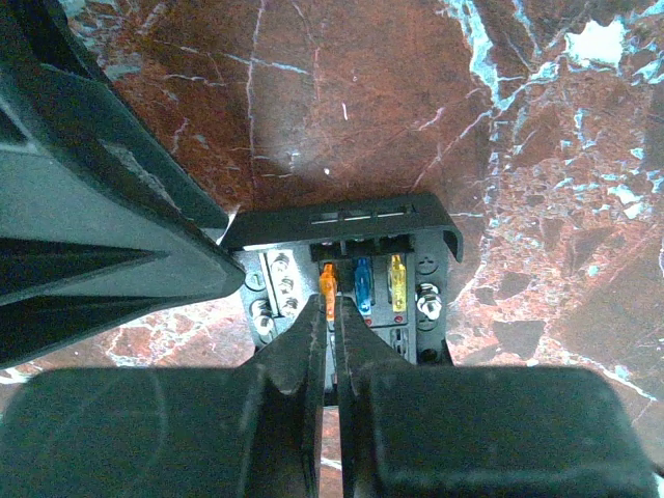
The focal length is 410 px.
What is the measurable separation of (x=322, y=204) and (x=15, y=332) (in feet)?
0.342

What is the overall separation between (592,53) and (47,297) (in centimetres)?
18.5

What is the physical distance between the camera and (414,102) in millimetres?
146

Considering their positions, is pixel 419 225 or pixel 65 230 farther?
pixel 419 225

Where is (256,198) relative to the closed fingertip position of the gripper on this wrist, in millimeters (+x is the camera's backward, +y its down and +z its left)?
(-16, -40, 26)

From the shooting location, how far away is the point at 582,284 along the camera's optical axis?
7.26 inches

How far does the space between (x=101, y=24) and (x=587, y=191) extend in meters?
0.189

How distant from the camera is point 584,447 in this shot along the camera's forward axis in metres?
0.030

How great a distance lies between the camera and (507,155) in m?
0.155

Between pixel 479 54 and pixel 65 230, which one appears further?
pixel 479 54

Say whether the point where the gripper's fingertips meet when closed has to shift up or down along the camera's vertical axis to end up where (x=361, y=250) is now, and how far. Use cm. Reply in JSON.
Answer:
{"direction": "up", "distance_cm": 1.9}

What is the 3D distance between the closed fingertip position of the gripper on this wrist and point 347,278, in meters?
0.014

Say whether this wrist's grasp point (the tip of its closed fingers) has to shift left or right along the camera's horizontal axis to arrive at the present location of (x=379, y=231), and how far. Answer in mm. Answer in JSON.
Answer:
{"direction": "right", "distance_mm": 21}

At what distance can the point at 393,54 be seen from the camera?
0.453 feet

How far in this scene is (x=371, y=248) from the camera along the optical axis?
148 mm

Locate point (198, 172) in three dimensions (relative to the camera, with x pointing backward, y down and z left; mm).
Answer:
(-159, -31, 53)

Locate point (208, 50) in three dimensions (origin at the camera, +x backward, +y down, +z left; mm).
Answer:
(-138, -69, 43)

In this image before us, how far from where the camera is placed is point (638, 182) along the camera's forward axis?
0.160 meters

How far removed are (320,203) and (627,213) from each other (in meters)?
0.127

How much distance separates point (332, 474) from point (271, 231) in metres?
0.186

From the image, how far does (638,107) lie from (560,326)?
0.102m

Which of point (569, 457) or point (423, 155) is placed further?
point (423, 155)

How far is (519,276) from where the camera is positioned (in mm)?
182

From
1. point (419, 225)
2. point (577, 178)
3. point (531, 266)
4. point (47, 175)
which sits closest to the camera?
point (47, 175)

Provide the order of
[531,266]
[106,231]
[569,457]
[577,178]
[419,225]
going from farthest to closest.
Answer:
1. [531,266]
2. [577,178]
3. [419,225]
4. [106,231]
5. [569,457]

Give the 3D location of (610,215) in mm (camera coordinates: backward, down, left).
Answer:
(-167, -15, -114)

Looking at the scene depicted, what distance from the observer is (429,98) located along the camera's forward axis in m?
0.145
